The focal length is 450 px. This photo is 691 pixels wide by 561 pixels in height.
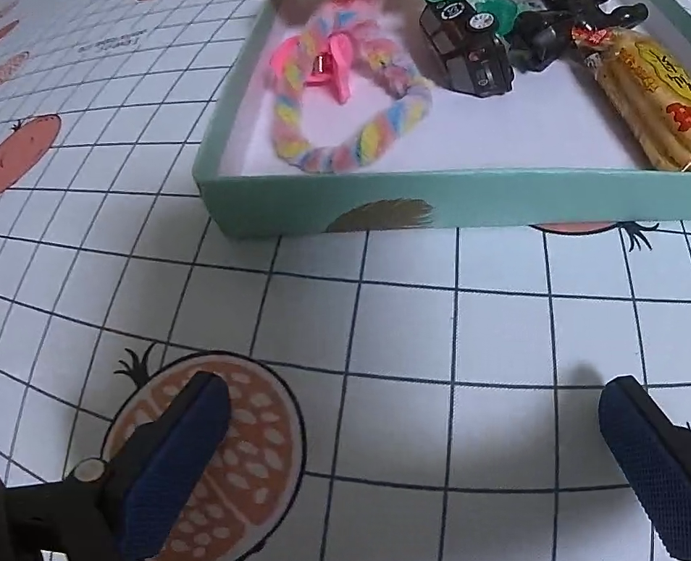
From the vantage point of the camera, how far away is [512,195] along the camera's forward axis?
0.123 m

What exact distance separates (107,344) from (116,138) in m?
0.110

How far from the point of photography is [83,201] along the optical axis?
0.171 m

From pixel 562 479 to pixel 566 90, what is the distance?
162 mm

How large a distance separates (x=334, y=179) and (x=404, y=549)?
0.099 metres

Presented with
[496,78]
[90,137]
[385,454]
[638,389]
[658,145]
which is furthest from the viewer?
[90,137]

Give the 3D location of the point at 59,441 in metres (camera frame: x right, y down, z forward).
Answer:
(-0.097, 0.054, 0.119)

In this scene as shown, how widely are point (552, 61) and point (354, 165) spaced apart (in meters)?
0.107

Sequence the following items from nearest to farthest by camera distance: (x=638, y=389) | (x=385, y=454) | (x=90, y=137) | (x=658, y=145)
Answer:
(x=638, y=389) < (x=385, y=454) < (x=658, y=145) < (x=90, y=137)

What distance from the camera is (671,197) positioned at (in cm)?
11.7

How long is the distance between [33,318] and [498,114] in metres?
0.205

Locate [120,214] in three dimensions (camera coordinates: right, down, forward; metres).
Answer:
(-0.093, -0.025, 0.164)

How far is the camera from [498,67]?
0.499 feet

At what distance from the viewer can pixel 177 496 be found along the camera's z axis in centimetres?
8.4

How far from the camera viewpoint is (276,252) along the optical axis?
145 millimetres

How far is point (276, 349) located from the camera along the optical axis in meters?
0.128

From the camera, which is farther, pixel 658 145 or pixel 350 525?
pixel 658 145

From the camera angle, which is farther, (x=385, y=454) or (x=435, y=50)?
(x=435, y=50)

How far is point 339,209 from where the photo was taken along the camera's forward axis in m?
0.131

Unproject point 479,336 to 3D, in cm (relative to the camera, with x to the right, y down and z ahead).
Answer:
(3.8, 1.6, 12.2)

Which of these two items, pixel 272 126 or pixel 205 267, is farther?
pixel 272 126

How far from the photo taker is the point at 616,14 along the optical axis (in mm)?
171

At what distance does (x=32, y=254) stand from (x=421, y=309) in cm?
16.5
